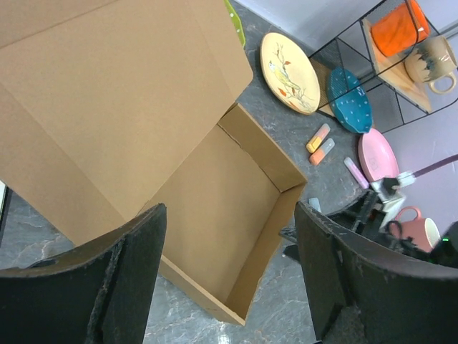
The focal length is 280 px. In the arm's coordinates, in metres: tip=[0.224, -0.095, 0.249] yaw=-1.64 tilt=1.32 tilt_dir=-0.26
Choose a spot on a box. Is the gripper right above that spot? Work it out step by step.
Box: at (118, 89)
Where the gripper would land: (109, 249)
Error right in the image ~ -0.039 m, ignoring height (the point only appears right of the landing spot because of the viewpoint)
Error up in the image ~ 0.148 m
Image right, in the arm's axes = (cos(yaw), sin(yaw)) = (cos(-1.64), sin(-1.64)) = (-0.069, -0.998)
Image up, in the arm's axes = (-sin(yaw), cos(yaw)) = (0.998, -0.069)
Move = error right * image right + error up * image up = -0.039 * (-0.069, -0.998) + 0.148 * (0.998, -0.069) = (0.150, 0.029) m
Goal = tip + move = (0.224, -0.095) + (0.150, 0.029) = (0.374, -0.066) m
Distance to move = sqrt(0.150**2 + 0.029**2) = 0.153 m
Lined up (within 0.02 m)? 0.153 >= 0.02, so no
